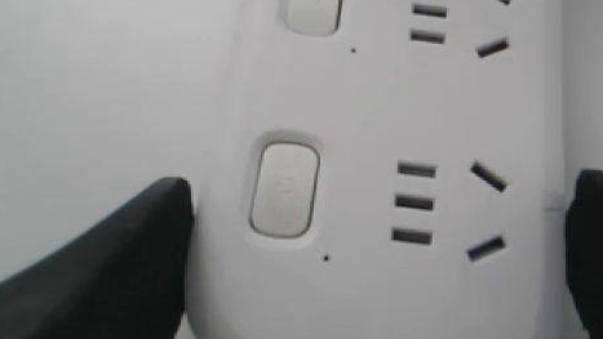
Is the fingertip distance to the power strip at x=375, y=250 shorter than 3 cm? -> Yes
